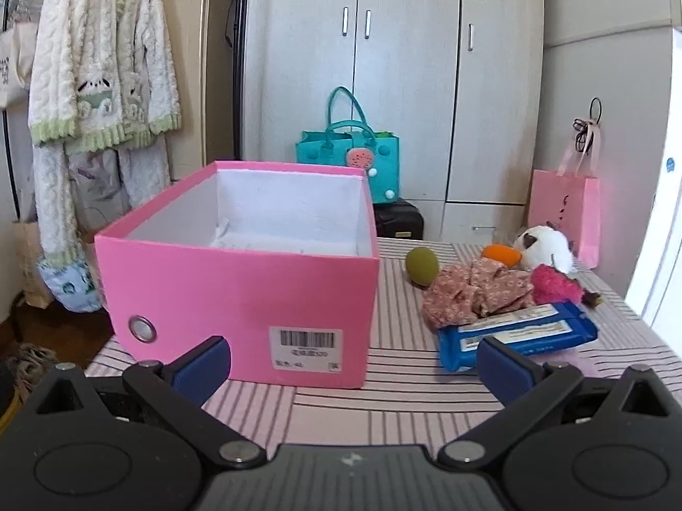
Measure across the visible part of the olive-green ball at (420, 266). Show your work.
Physical size: about 4.3 cm
Opposite edges: (410, 283), (431, 251)
Apparent size = sqrt((431 - 410)^2 + (283 - 251)^2) = 38 px
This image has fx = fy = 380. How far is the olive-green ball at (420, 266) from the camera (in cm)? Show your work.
Depth = focal length * physical size / apparent size = 380 * 4.3 / 38 = 43.0 cm
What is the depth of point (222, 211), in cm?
49.2
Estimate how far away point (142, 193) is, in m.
1.157
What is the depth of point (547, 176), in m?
1.058
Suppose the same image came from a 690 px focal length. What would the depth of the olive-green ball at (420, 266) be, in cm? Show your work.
Depth = focal length * physical size / apparent size = 690 * 4.3 / 38 = 78.1 cm
